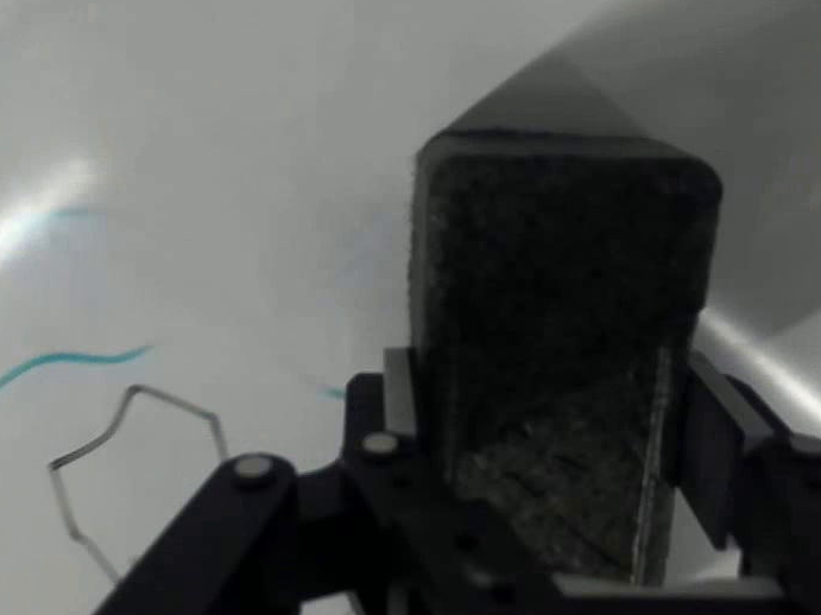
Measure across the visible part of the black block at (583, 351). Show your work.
Real size ~ 4.8 cm
Edge pixels: (413, 327), (684, 366)
Size in the image = sqrt((684 - 413)**2 + (366 - 327)**2) = 274 px
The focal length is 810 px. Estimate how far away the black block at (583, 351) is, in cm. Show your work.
Distance from the camera = focal length * real size / size in the image = 810 * 4.8 / 274 = 14.2 cm
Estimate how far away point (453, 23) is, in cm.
14.8
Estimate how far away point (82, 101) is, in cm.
14.8
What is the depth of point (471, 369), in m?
0.141
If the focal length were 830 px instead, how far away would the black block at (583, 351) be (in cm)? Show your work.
Distance from the camera = focal length * real size / size in the image = 830 * 4.8 / 274 = 14.5 cm
